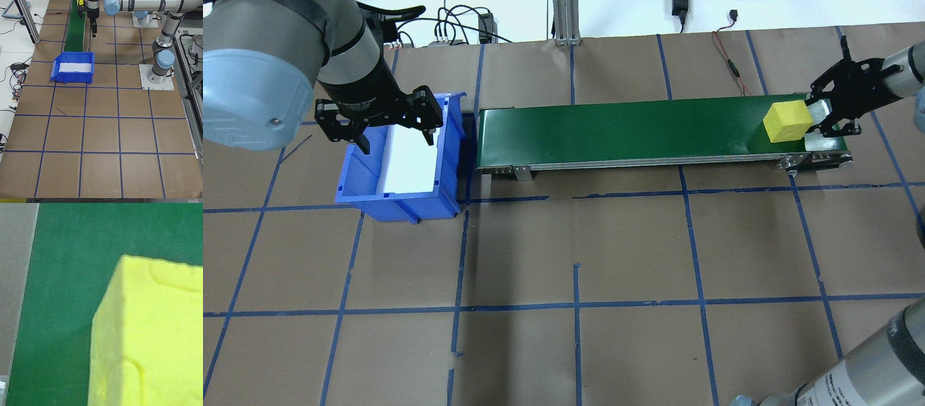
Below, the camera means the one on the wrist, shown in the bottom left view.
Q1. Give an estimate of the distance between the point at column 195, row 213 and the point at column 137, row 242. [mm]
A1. 29 millimetres

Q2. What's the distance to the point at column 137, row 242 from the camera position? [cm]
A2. 18.6 centimetres

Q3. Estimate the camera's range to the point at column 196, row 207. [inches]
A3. 7.7 inches

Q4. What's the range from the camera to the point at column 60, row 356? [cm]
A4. 16.9 centimetres

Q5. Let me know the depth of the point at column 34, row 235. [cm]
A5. 18.1 centimetres

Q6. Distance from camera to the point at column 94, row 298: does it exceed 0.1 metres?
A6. Yes

